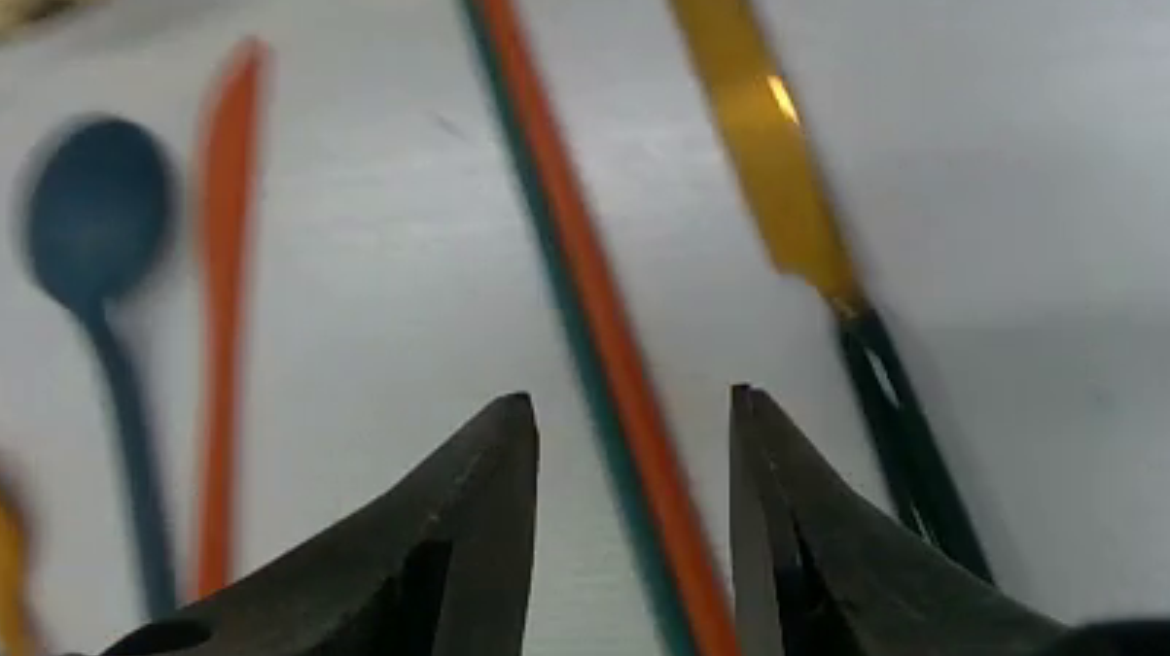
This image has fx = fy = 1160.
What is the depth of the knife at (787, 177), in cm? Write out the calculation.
Real span: about 1.5 cm
Opposite edges: (744, 196), (816, 166)
Span in pixels = sqrt((816 - 744)^2 + (196 - 166)^2) = 78 px
Distance = focal length * real span / span in pixels = 1160 * 1.5 / 78 = 22.3 cm
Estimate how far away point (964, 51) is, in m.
0.208
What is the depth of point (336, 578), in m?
0.087
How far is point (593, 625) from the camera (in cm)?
24.0
